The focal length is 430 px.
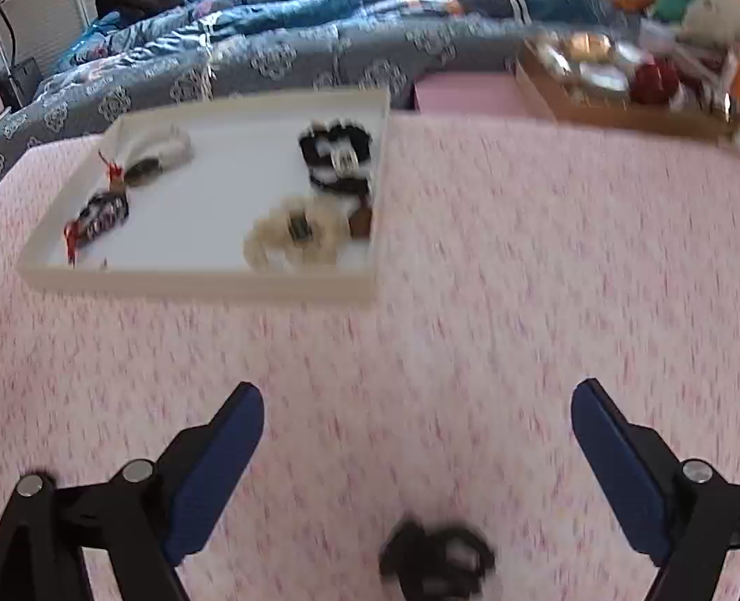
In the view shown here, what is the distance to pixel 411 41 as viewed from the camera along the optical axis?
0.619 metres

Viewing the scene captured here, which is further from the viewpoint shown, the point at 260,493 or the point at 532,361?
the point at 532,361

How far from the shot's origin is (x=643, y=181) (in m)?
0.327

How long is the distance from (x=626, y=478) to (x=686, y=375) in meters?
0.208

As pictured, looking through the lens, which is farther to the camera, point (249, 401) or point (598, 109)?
point (598, 109)

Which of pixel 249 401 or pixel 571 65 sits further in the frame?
pixel 571 65

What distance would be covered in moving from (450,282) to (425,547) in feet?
0.565

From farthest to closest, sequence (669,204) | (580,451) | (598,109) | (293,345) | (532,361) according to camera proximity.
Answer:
(598,109) → (669,204) → (293,345) → (532,361) → (580,451)

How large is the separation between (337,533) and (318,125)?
0.346 metres

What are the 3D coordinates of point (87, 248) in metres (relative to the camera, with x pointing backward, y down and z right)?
(-0.335, -0.042, -0.267)

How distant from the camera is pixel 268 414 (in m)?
0.238

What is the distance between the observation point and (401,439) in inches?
8.80

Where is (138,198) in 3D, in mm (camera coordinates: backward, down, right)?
(-367, -94, -230)

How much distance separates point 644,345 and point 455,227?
6.40 inches

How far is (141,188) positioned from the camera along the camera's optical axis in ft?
1.236

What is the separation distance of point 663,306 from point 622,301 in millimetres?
35

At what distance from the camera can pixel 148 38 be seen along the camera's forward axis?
4.110ft

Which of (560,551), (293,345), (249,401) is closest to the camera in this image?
(249,401)

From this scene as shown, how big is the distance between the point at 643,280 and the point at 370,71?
564 millimetres

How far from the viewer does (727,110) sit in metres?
0.407

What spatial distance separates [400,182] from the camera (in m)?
0.347

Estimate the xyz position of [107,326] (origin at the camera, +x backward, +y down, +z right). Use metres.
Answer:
(-0.283, 0.024, -0.202)

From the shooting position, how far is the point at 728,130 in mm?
420
